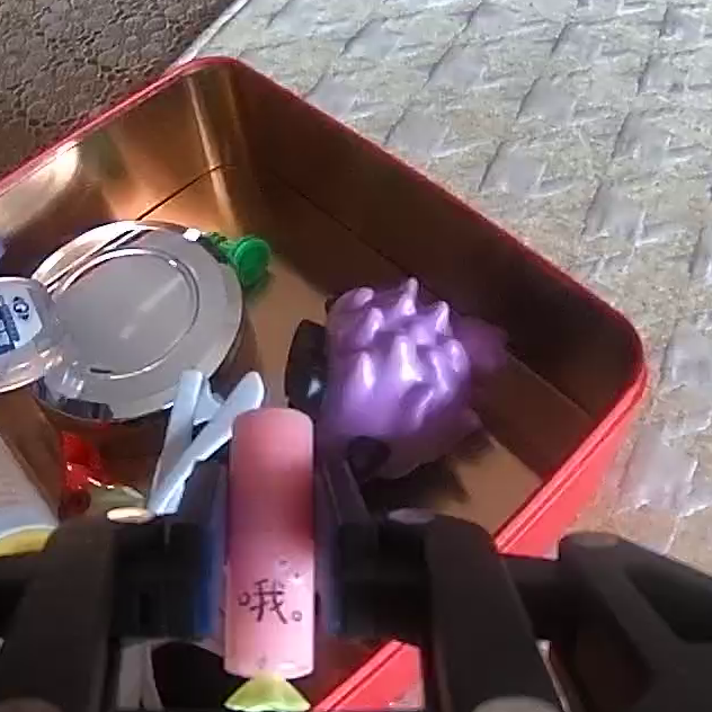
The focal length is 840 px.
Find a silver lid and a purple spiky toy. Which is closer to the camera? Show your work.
Silver lid: at (150, 305), depth: about 25.7 cm
Purple spiky toy: at (406, 362), depth: about 20.7 cm
Depths: 20.7 < 25.7
Answer: purple spiky toy
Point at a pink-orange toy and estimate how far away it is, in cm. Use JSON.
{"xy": [268, 611], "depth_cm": 12.4}
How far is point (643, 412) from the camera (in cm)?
24.5
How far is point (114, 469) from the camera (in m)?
0.228
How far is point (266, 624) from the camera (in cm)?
12.3
